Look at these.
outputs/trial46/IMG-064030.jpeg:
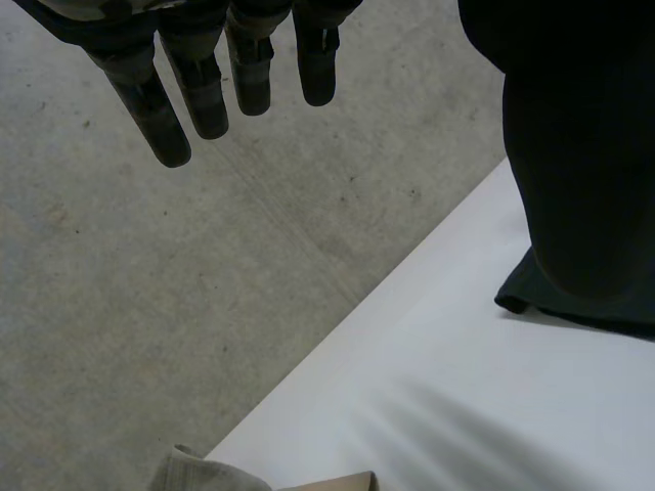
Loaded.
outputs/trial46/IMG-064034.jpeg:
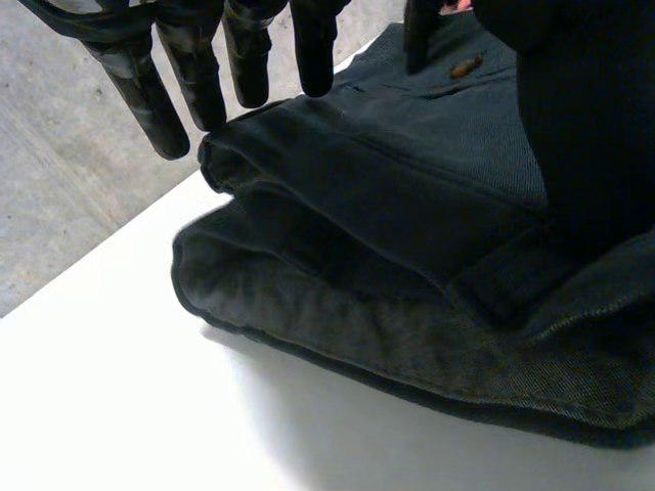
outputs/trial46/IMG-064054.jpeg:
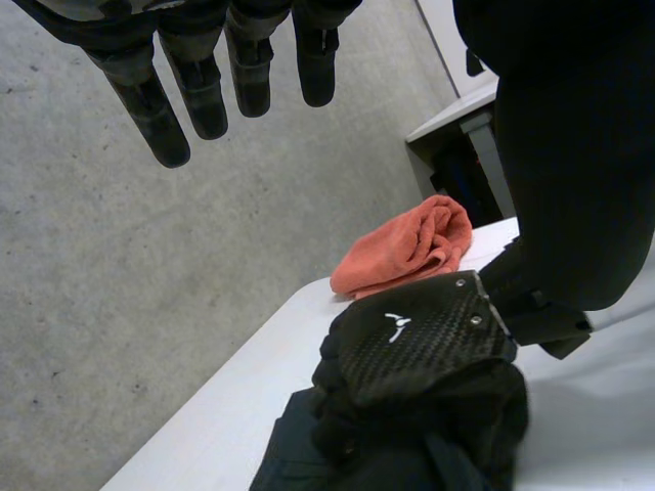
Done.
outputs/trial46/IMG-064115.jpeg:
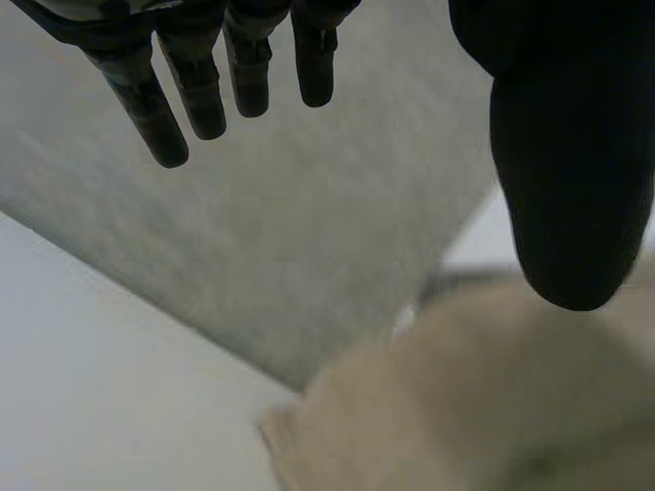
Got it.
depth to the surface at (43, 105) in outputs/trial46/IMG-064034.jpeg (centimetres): 48
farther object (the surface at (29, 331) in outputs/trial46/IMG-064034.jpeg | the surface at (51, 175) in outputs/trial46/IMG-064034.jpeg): surface at (51, 175) in outputs/trial46/IMG-064034.jpeg
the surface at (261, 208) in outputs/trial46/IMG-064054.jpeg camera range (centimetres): 95
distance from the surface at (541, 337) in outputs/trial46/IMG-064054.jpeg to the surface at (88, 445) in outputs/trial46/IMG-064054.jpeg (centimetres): 61
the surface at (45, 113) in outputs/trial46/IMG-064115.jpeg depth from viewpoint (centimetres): 52
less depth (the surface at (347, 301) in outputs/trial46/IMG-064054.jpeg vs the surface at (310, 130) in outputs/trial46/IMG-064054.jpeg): surface at (347, 301) in outputs/trial46/IMG-064054.jpeg
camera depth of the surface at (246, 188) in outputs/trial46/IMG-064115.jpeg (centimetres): 57
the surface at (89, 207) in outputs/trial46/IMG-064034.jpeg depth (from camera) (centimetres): 53
